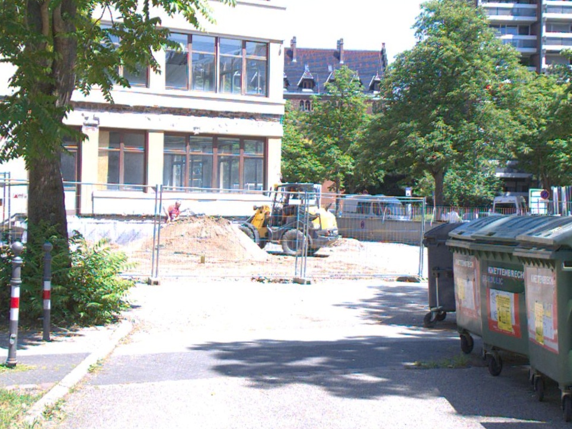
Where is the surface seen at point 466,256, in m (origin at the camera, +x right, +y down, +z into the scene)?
(1.92, 0.42, 10.22)

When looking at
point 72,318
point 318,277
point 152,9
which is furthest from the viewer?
point 318,277

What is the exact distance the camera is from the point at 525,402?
7.86 metres

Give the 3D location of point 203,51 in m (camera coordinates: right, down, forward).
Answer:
(-4.18, -7.86, 48.27)

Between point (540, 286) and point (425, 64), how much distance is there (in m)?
45.5

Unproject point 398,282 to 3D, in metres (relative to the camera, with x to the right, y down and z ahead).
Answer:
(2.71, 1.56, 23.18)

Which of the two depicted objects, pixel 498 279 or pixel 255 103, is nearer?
pixel 498 279

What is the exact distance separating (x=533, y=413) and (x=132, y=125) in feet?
112

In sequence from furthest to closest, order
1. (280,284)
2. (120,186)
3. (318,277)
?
(120,186) > (318,277) > (280,284)

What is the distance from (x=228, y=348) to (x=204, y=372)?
1.64 metres

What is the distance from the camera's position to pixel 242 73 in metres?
42.8

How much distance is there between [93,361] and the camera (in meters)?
9.32

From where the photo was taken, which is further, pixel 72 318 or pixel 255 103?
pixel 255 103

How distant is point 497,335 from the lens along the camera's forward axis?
356 inches

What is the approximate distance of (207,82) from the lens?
170ft

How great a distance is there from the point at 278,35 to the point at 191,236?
1507cm

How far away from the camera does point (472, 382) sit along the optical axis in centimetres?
876

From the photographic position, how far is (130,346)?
1058cm

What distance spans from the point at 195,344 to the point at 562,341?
488cm

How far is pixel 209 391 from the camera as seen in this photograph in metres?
8.14

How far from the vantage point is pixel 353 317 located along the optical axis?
14.4 metres

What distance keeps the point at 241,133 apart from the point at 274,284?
22.1 metres

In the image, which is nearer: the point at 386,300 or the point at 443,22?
the point at 386,300
